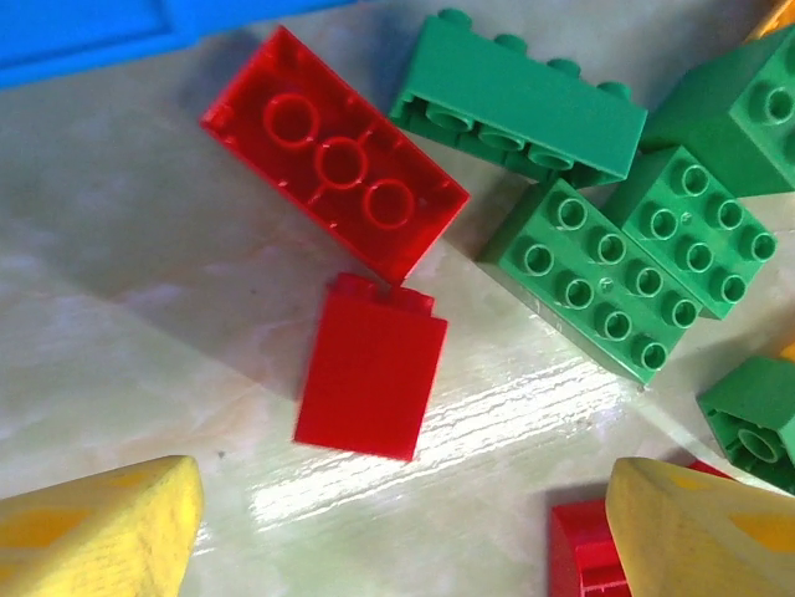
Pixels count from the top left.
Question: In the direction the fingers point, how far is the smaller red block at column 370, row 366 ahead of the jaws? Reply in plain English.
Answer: The fingertips would draw even with the smaller red block at column 370, row 366 after a forward move of 2.9 centimeters.

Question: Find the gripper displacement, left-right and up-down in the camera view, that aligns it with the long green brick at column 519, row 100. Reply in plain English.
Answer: Lining up the fingers on the long green brick at column 519, row 100 means moving them 2.8 centimeters to the right and 5.6 centimeters up.

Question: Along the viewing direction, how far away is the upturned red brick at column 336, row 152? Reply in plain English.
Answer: From the lens, the upturned red brick at column 336, row 152 is about 12.6 centimeters away.

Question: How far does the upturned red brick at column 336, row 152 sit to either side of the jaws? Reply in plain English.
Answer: The lateral move that lines the hand up with the upturned red brick at column 336, row 152 is 1.8 centimeters to the left.

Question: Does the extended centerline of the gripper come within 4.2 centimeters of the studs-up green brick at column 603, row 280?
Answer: No

